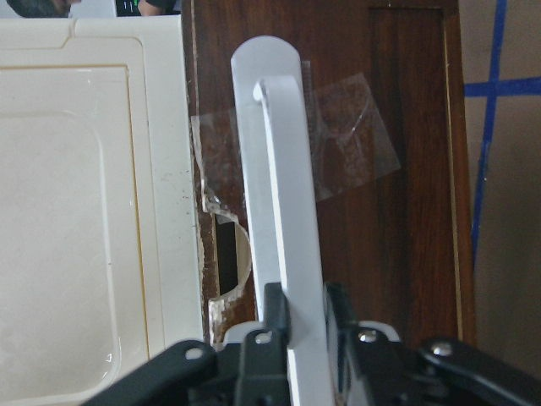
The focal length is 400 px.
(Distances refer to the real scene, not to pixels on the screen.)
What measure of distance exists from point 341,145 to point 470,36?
122 millimetres

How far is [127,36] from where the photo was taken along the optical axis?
0.273 m

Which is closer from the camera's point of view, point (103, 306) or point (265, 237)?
point (265, 237)

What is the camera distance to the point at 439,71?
11.71 inches

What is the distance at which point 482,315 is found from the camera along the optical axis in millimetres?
300

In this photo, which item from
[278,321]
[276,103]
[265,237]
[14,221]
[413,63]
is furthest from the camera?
[413,63]

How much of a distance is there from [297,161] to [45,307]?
8.91 inches

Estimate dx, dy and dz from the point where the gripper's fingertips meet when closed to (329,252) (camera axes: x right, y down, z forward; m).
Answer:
(0.026, -0.002, 0.129)

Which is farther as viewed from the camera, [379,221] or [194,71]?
[379,221]

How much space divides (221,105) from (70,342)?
0.195 metres

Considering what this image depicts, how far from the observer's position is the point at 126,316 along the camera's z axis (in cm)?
27.8

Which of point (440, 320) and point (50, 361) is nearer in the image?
point (50, 361)

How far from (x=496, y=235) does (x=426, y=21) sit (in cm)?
16.5

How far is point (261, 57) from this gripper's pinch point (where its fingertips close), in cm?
10.1

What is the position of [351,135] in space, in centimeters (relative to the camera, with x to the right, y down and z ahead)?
(5.4, -4.8, 28.9)

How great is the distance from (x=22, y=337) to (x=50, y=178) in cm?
11.1

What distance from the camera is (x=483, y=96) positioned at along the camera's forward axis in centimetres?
27.7

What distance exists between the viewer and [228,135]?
26.7 centimetres

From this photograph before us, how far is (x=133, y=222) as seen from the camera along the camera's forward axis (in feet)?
0.905

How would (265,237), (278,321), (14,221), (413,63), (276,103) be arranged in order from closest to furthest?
(278,321), (276,103), (265,237), (14,221), (413,63)

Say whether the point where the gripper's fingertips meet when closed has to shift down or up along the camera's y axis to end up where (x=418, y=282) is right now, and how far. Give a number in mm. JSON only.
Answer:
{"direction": "down", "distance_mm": 22}

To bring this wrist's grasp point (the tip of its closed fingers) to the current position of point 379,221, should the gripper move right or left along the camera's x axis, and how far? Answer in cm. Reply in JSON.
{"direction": "right", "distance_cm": 6.4}

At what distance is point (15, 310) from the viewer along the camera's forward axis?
269 millimetres

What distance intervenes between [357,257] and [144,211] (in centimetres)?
15.6

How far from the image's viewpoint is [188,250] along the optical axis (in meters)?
0.279

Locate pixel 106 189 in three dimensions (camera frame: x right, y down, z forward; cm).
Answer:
(-11.9, -0.8, 27.4)

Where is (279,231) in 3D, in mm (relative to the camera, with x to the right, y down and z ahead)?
(1, 11, 148)
